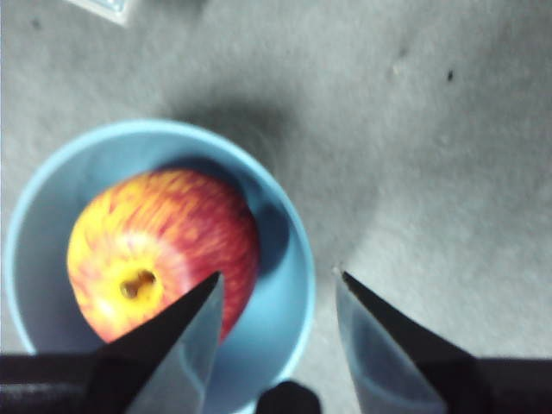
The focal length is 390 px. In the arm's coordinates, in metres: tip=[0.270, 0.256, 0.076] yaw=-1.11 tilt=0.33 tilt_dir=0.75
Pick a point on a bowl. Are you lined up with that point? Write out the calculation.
Bowl: at (297, 250)
Where the gripper would land: (291, 258)
Error right in the picture: about 0.004 m
Error up in the picture: about 0.006 m
Picture right, in the arm's axes = (cos(yaw), sin(yaw)) = (cos(-1.11), sin(-1.11)) = (0.445, -0.896)
Picture up, in the arm's axes = (-sin(yaw), cos(yaw)) = (0.896, 0.445)
Move = error right * picture right + error up * picture up = 0.004 * (0.445, -0.896) + 0.006 * (0.896, 0.445) = (0.007, -0.001) m
Target = tip + move = (0.270, 0.256) + (0.007, -0.001) = (0.277, 0.255) m
Distance to move = sqrt(0.007^2 + (-0.001)^2) = 0.007 m
Lined up (within 0.02 m)? 0.007 < 0.02, so yes
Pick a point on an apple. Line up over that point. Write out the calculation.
Apple: at (165, 254)
Where the gripper would land: (291, 258)
Error right in the picture: about -0.043 m
Error up in the picture: about 0.008 m
Picture right, in the arm's axes = (cos(yaw), sin(yaw)) = (cos(-1.11), sin(-1.11)) = (0.445, -0.896)
Picture up, in the arm's axes = (-sin(yaw), cos(yaw)) = (0.896, 0.445)
Move = error right * picture right + error up * picture up = -0.043 * (0.445, -0.896) + 0.008 * (0.896, 0.445) = (-0.012, 0.042) m
Target = tip + move = (0.270, 0.256) + (-0.012, 0.042) = (0.258, 0.298) m
Distance to move = sqrt((-0.012)^2 + 0.042^2) = 0.044 m
Lined up to begin with (within 0.02 m)? 0.044 >= 0.02, so no
